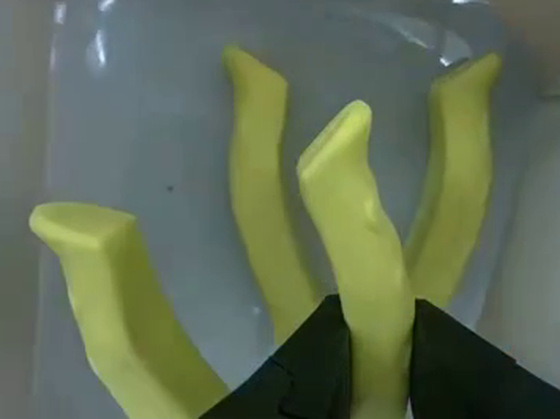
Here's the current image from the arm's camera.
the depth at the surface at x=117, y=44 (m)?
Close to 0.132 m.

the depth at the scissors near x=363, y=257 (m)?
Close to 0.094 m.

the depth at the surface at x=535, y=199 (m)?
Close to 0.125 m.

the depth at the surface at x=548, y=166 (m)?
Close to 0.122 m.

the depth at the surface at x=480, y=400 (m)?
Close to 0.061 m.

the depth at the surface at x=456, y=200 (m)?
Close to 0.119 m.

